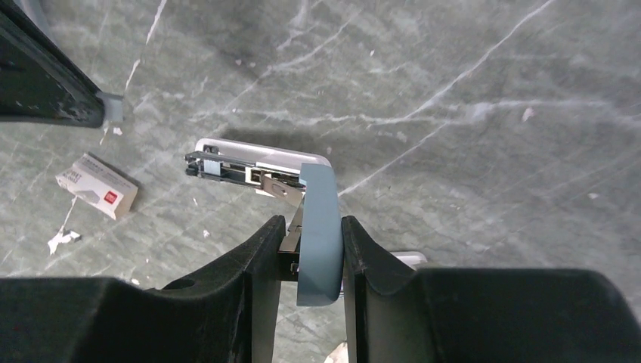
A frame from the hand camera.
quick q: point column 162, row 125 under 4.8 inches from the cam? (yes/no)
No
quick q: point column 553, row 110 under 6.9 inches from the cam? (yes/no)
No
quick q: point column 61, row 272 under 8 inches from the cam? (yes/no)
No
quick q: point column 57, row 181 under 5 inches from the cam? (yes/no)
No
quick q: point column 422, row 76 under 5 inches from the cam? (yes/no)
No
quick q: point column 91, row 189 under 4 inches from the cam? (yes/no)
No
